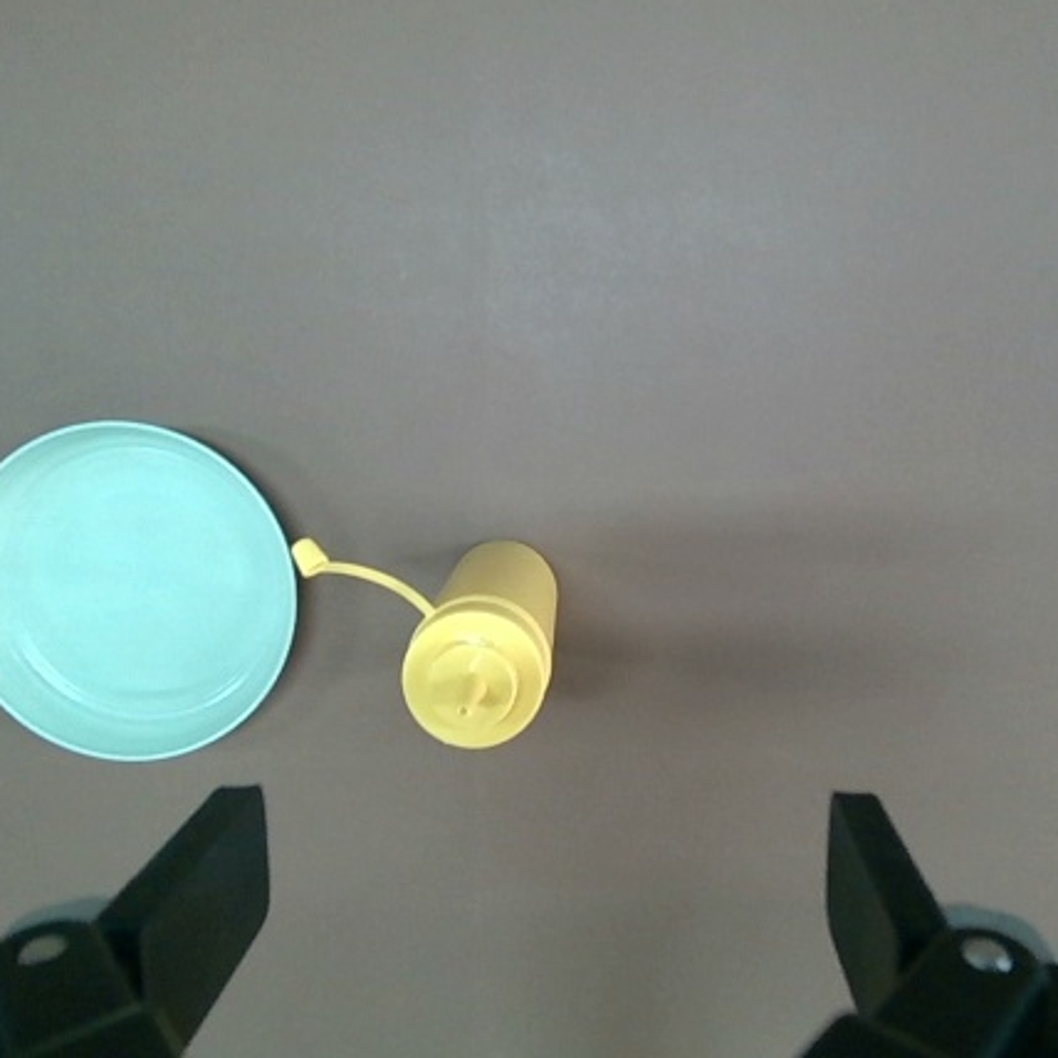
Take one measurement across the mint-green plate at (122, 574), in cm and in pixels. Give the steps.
Actual size ~ 19.7 cm
Opposite edges: (122, 423), (122, 760)
Apparent size = 760 - 423 = 337 px
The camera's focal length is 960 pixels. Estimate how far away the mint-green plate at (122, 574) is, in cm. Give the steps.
Distance = focal length * actual size / apparent size = 960 * 19.7 / 337 = 56.1 cm
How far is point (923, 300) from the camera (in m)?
0.548
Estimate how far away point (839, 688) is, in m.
0.573
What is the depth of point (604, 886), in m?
0.589
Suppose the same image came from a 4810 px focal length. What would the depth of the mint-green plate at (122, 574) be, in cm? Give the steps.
Distance = focal length * actual size / apparent size = 4810 * 19.7 / 337 = 281.2 cm
